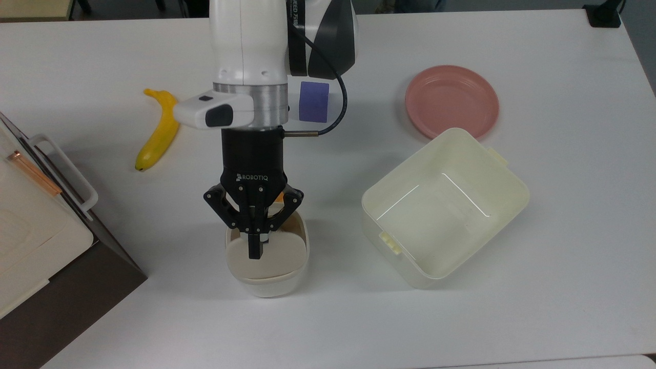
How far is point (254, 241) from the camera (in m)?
0.594
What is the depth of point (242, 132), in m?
0.568
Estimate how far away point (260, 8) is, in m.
0.483
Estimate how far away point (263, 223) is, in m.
0.584
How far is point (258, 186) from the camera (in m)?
0.570
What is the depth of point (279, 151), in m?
0.553
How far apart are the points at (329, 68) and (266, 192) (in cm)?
17.8
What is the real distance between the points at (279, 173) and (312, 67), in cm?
14.6
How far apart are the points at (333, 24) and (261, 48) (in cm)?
11.4
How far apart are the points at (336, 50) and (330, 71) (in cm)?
3.7
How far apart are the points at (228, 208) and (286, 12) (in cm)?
25.2
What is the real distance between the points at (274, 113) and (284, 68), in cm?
5.5
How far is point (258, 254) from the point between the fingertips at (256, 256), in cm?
1.5
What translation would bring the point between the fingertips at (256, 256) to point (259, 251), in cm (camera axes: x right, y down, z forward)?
0.6, -0.8, -1.4
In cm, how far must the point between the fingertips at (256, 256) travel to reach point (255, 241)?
3.0
